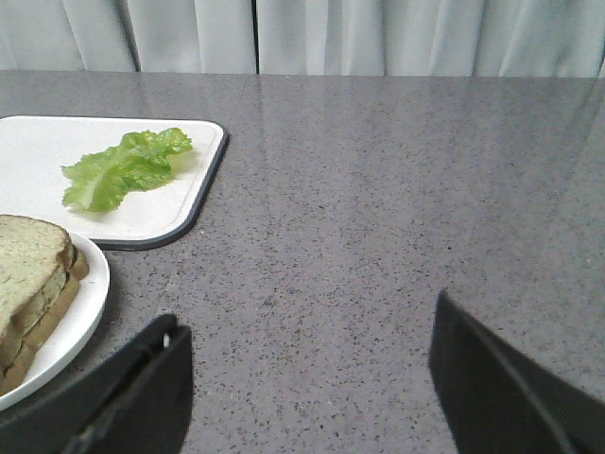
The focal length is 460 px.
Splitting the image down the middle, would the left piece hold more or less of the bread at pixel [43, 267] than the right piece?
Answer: more
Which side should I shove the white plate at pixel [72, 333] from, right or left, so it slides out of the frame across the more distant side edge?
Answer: left
